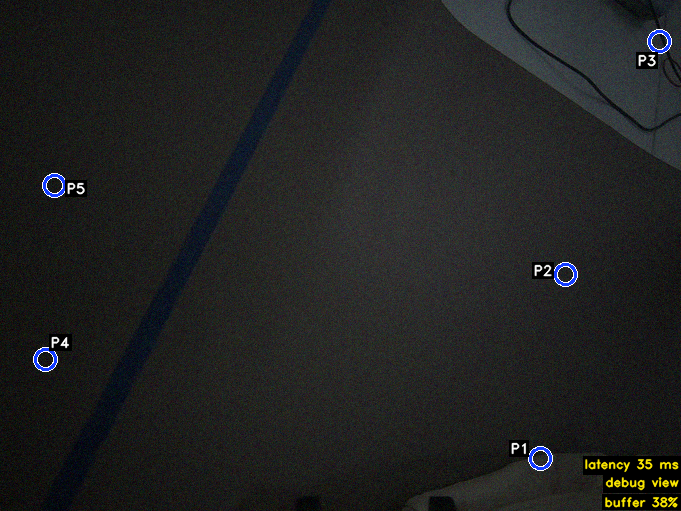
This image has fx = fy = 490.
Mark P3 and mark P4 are 76.6 centimeters apart.
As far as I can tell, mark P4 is 20.6 centimeters from the camera.
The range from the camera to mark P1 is 28.6 centimeters.
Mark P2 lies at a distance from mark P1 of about 12.0 centimeters.
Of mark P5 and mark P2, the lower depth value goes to mark P5.
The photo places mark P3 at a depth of 64.2 centimeters.
